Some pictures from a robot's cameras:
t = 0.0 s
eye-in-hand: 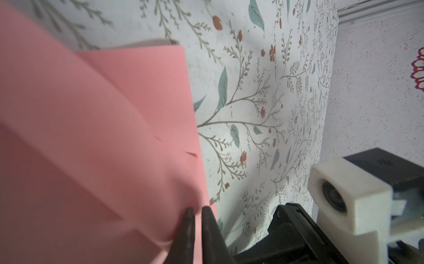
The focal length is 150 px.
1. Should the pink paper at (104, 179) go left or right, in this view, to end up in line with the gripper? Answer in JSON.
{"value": "right"}
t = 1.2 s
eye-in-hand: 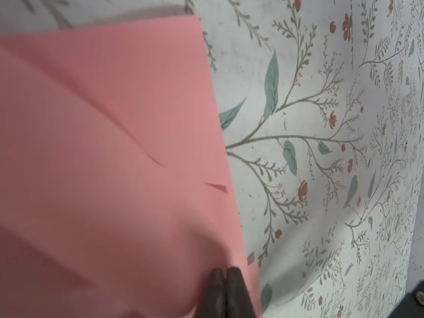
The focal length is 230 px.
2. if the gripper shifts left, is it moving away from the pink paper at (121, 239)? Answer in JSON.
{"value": false}
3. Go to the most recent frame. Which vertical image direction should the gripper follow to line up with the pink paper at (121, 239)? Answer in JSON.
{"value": "up"}
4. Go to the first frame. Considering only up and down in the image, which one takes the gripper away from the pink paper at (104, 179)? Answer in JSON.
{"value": "down"}
